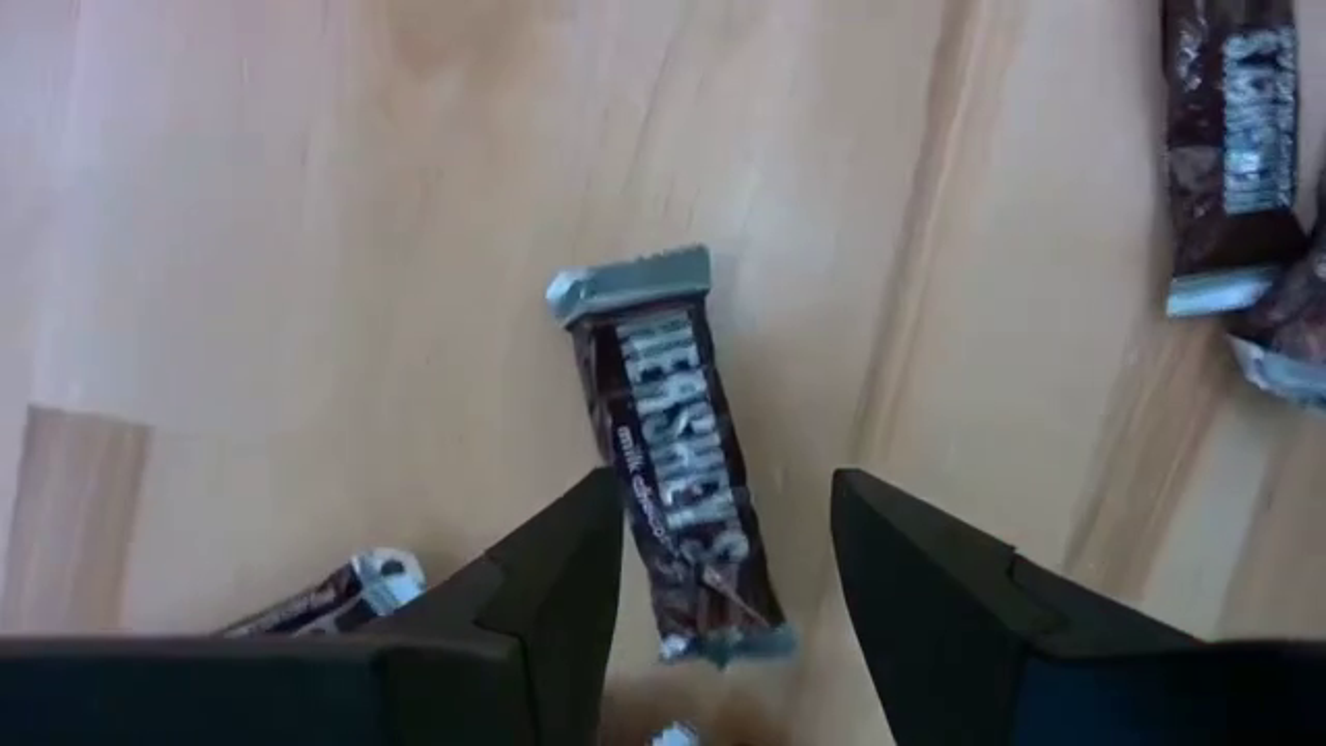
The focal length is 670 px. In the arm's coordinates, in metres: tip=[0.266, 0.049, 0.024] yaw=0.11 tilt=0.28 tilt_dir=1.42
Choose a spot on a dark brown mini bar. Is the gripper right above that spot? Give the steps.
Dark brown mini bar: pixel (674, 467)
Going straight down, the gripper lands at: (712, 468)
Gap right in the image ≈ -0.008 m
Gap up in the image ≈ 0.001 m
Image right, in the arm's axes = (cos(yaw), sin(yaw)) = (cos(0.11), sin(0.11)) = (0.994, 0.110)
Image up, in the arm's axes = (-sin(yaw), cos(yaw)) = (-0.110, 0.994)
Move = gap right × image right + gap up × image up = -0.008 × (0.994, 0.110) + 0.001 × (-0.110, 0.994) = (-0.008, 0.000) m
Goal = tip + move = (0.266, 0.049) + (-0.008, 0.000) = (0.258, 0.049) m
Length of the move = √((-0.008)² + 0.000²) = 0.008 m
Lined up (within 0.02 m)? 0.008 < 0.02, so yes
